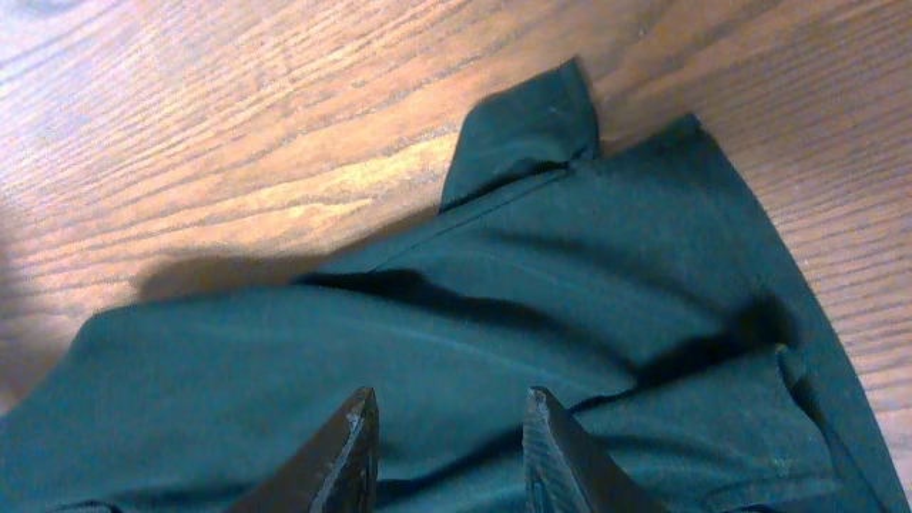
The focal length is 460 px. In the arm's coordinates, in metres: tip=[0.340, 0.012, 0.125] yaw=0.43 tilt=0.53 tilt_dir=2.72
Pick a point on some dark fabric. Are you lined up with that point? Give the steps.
Dark fabric: pixel (596, 280)
Going straight down, the gripper lands at: (553, 319)
Offset right in the picture ≈ 0.020 m
Offset up in the picture ≈ 0.019 m
Picture right, in the arm's axes = (cos(yaw), sin(yaw)) = (cos(0.43), sin(0.43)) = (0.909, 0.417)
Picture up, in the arm's axes = (-sin(yaw), cos(yaw)) = (-0.417, 0.909)
Move = offset right × picture right + offset up × picture up = 0.020 × (0.909, 0.417) + 0.019 × (-0.417, 0.909) = (0.010, 0.026) m
New position = tip + move = (0.340, 0.012) + (0.010, 0.026) = (0.350, 0.038) m
Length of the move = √(0.010² + 0.026²) = 0.028 m
Lined up (within 0.02 m)? 0.028 ≥ 0.02, so no
